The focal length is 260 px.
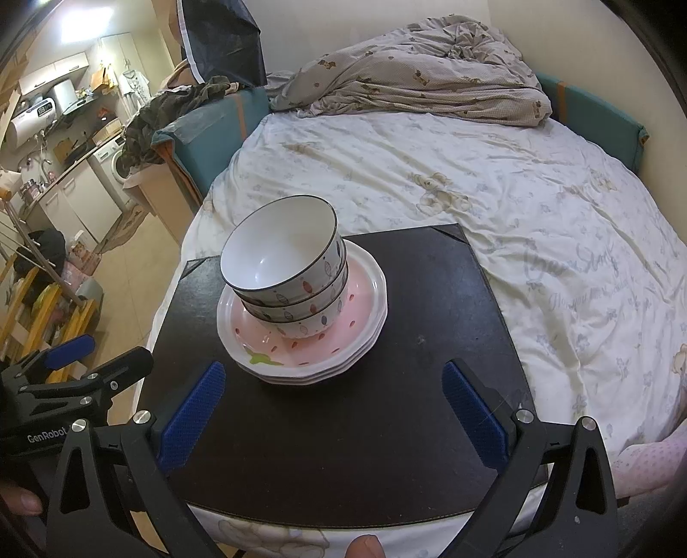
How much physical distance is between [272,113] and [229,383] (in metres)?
1.290

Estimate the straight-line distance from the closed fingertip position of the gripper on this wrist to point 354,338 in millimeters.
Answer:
127

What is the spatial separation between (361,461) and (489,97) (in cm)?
106.5

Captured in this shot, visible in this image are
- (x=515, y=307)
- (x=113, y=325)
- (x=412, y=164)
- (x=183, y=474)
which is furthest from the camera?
(x=113, y=325)

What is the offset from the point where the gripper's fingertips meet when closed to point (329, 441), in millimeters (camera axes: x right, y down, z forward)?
(-4, 113, 93)

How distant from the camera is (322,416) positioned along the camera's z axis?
0.787 feet

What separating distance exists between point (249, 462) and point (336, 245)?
0.230m

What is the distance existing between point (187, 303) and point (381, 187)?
15.91 inches

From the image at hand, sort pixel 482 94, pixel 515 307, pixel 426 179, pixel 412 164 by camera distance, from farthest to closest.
1. pixel 482 94
2. pixel 412 164
3. pixel 426 179
4. pixel 515 307

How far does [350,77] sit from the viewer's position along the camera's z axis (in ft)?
2.797

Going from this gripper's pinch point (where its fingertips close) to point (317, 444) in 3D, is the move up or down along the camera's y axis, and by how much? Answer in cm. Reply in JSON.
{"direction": "down", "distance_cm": 11.7}

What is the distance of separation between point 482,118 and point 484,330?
0.838 m

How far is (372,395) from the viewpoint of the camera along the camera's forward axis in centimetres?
24.6

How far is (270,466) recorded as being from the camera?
21.2 centimetres

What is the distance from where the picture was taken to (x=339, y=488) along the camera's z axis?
19.0 cm

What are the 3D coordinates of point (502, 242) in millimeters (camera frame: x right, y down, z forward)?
(248, -64, 327)

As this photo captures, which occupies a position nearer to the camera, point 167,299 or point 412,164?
point 167,299

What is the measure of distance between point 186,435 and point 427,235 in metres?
0.384

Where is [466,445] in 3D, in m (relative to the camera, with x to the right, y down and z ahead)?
(0.125, 0.149, 0.192)

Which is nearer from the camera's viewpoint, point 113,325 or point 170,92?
point 170,92

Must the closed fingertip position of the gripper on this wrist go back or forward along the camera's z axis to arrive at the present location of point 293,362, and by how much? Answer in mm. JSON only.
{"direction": "forward", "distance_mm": 127}

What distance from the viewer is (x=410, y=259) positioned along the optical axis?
0.352 m

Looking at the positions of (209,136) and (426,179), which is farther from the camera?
(209,136)

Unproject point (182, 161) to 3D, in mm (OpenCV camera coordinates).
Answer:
(-355, -294, 500)

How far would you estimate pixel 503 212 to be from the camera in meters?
0.361

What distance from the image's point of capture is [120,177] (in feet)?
5.892

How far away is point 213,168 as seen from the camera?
0.616 meters
